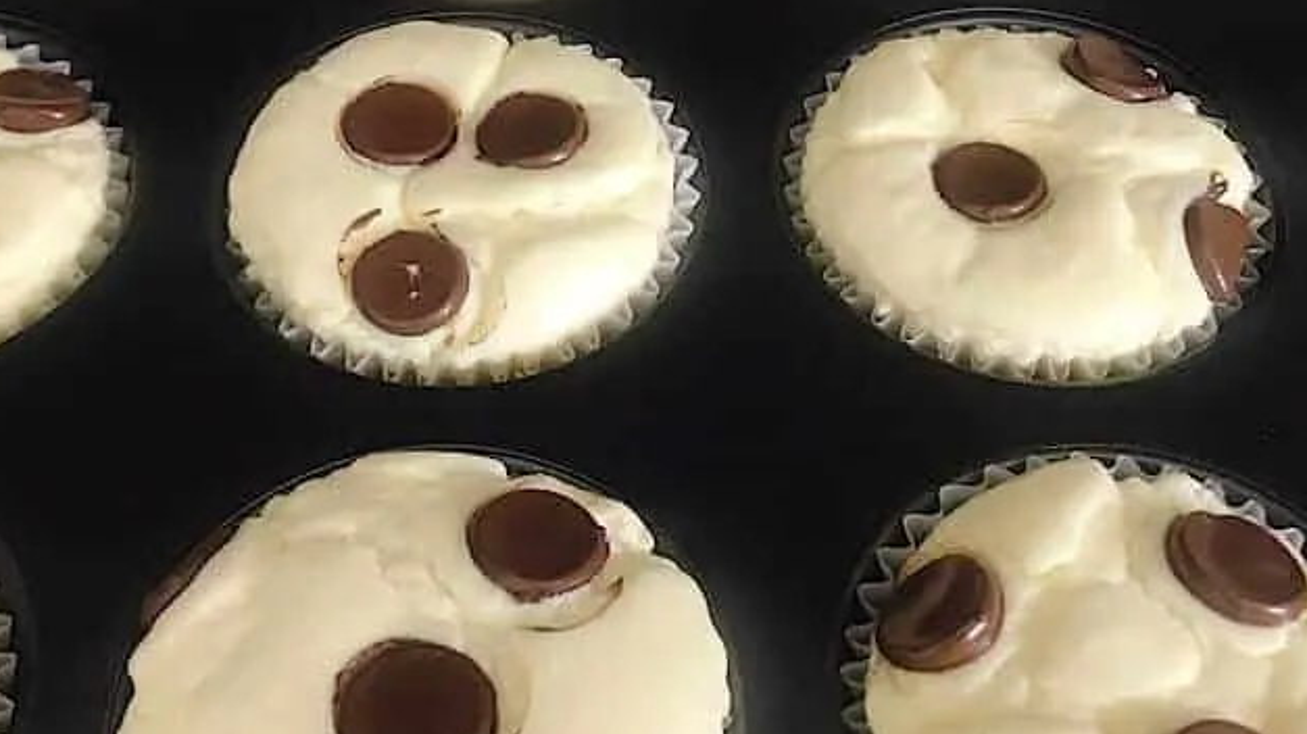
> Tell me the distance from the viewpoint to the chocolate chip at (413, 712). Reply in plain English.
Along the camera's viewing axis, the chocolate chip at (413, 712) is 30.8 cm out.
